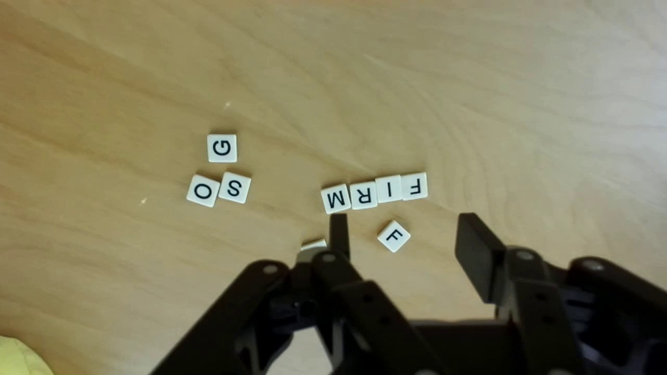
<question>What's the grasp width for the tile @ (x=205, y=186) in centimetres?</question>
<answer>1.9 cm</answer>
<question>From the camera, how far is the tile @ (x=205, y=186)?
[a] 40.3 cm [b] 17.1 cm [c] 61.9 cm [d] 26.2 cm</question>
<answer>d</answer>
